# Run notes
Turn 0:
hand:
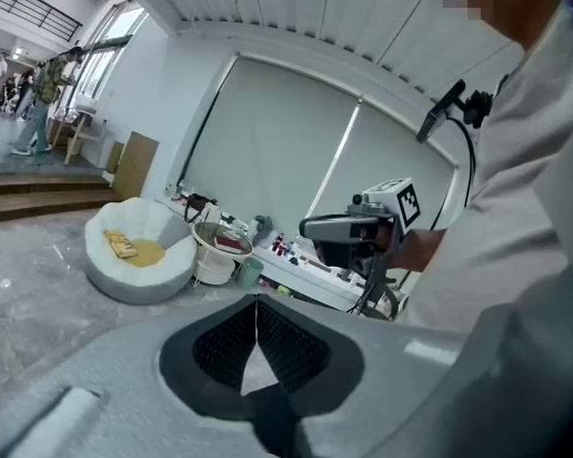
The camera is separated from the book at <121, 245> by 0.82 m.
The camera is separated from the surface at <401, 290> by 1.90 m.
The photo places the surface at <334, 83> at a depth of 1.60 m.
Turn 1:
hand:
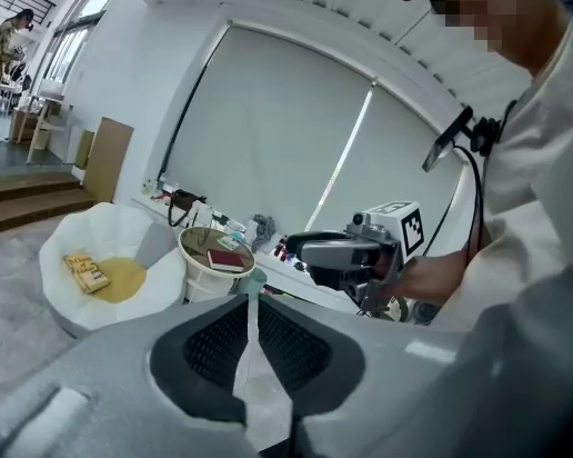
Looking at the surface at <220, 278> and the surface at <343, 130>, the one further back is the surface at <343, 130>.
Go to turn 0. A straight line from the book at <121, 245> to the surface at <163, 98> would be 2.03 m long.
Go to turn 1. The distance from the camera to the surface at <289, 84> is 1.34 m.
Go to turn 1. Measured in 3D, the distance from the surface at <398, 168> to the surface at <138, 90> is 2.94 m.
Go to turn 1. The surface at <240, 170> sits 1.54 m from the camera.
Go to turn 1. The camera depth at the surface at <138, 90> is 0.99 m.
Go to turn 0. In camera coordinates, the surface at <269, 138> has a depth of 1.80 m.
